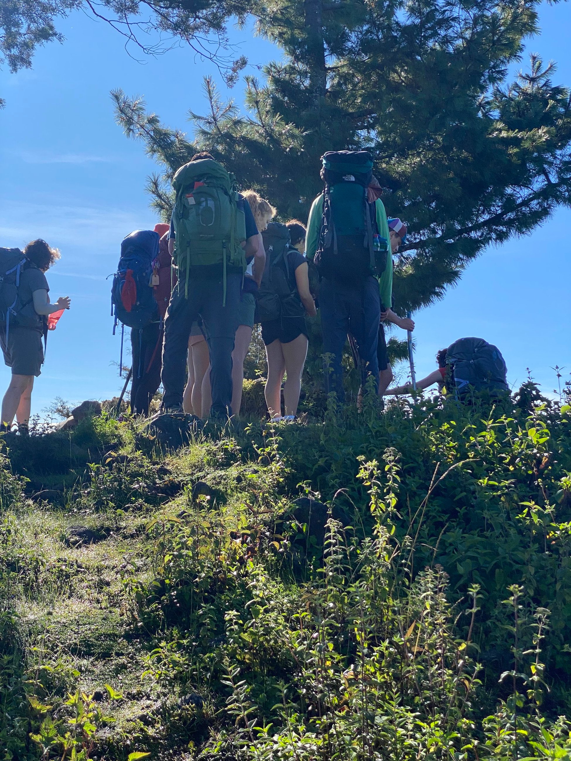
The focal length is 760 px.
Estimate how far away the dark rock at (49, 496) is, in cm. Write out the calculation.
Opposite edges: (31, 496), (63, 496)
True size ≈ 21.3 cm
Apparent size = 63 - 31 = 32 px
Distance from the camera = focal length · true size / apparent size = 760 · 21.3 / 32 = 505.9 cm
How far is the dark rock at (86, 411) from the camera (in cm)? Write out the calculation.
Opposite edges: (71, 414), (101, 405)
True size ≈ 35.2 cm
Apparent size = √((101 - 71)² + (414 - 405)²) = 31 px
Distance from the camera = focal length · true size / apparent size = 760 · 35.2 / 31 = 863.0 cm
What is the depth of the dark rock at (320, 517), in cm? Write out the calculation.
Opposite edges: (293, 501), (324, 537)
True size ≈ 23.8 cm
Apparent size = √((324 - 293)² + (537 - 501)²) = 48 px
Distance from the camera = focal length · true size / apparent size = 760 · 23.8 / 48 = 376.8 cm
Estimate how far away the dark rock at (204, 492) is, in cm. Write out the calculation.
Opposite edges: (191, 492), (215, 492)
True size ≈ 14.2 cm
Apparent size = 215 - 191 = 24 px
Distance from the camera = focal length · true size / apparent size = 760 · 14.2 / 24 = 449.7 cm
